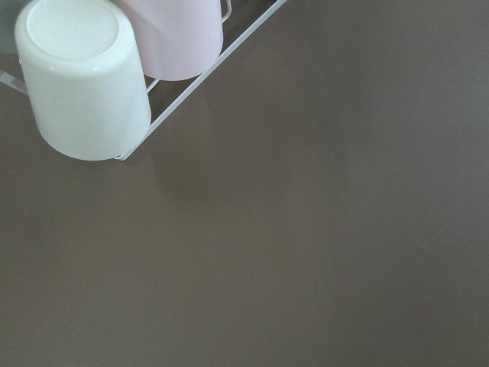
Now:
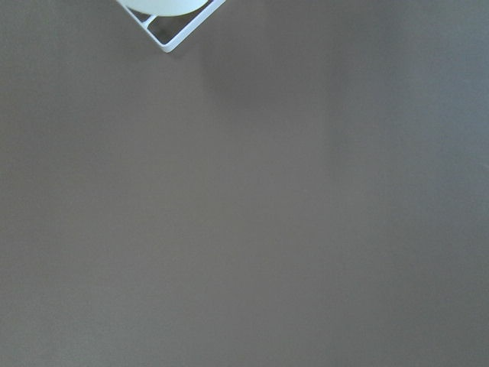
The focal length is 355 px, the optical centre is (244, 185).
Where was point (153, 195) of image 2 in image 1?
[113, 291]
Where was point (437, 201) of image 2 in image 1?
[377, 284]
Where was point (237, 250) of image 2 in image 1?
[192, 339]
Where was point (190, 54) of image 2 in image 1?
[143, 161]
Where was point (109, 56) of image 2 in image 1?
[70, 167]
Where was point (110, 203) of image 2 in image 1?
[74, 301]
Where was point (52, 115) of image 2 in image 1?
[20, 223]
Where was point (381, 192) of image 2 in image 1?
[324, 278]
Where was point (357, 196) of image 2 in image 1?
[302, 282]
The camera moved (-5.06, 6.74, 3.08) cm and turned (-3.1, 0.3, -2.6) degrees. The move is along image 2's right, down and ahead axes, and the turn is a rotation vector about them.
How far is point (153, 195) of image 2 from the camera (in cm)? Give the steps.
Same point in image 1: (113, 291)
Lens distortion: small
Without the rotation = (113, 291) rotated by (3.1, -0.3, 2.6) degrees = (109, 265)
Disparity in y = 265 - 195 = 70 px
Pixels from centre = 265 - 185 = 80 px
Depth = (focal length * move down - pixels from centre * move ahead) / disparity = (355 * 6.74 - 80 * 3.08) / 70 = (2392.7 - 246.4) / 70 = 2146.3 / 70 = 30.7 cm
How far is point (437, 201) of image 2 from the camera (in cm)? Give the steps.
Same point in image 1: (377, 284)
Lens distortion: small
Without the rotation = (377, 284) rotated by (3.1, -0.3, 2.6) degrees = (369, 269)
Disparity in x = 369 - 437 = -68 px
Pixels from centre = 369 - 244 = 125 px
Depth = (focal length * move right - pixels from centre * move ahead) / disparity = (355 * (-5.06) - 125 * 3.08) / (-68) = (-1796.3 - 385) / (-68) = -2181.3 / (-68) = 32.1 cm
